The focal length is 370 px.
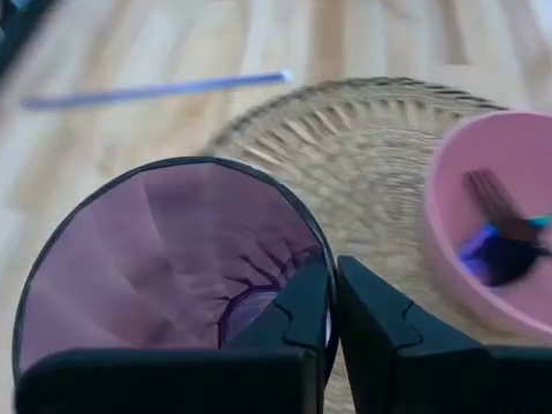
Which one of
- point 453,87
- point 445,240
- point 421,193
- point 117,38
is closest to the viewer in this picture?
point 445,240

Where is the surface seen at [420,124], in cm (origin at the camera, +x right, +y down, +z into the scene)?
(13.7, -7.8, 34.5)

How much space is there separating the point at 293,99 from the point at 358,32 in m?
0.133

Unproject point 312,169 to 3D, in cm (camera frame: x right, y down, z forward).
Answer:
(3.2, -3.3, 32.8)

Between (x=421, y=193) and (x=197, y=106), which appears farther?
(x=197, y=106)

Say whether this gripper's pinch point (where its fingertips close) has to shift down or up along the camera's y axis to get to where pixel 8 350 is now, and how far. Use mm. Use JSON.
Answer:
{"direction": "down", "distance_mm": 82}

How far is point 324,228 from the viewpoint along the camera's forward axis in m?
0.298

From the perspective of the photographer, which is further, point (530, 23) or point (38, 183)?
point (530, 23)

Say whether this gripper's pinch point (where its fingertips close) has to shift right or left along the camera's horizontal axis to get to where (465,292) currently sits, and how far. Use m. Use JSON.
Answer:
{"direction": "right", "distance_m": 0.092}

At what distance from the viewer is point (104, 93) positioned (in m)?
0.401

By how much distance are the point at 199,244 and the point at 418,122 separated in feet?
0.918

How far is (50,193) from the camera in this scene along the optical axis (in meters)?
0.341

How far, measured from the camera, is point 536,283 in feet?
0.813

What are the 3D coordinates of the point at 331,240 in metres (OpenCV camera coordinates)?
(0.044, 0.027, 0.293)

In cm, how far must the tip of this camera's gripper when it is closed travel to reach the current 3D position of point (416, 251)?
19.7

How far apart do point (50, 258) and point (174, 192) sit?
45mm

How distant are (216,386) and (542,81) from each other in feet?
1.503

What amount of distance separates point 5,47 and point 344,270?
50.6 cm

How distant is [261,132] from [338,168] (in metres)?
0.081

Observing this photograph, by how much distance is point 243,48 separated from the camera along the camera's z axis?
16.62 inches

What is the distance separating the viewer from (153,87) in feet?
1.314

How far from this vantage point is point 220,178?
131mm

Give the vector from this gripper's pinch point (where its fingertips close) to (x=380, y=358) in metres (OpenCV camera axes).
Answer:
(0.002, 0.006, -0.044)

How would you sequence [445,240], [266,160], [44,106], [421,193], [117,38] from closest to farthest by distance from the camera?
[445,240] < [421,193] < [266,160] < [44,106] < [117,38]

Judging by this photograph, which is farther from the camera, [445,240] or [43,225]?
[43,225]

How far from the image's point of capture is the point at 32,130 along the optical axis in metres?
0.381

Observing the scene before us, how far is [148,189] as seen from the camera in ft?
0.442
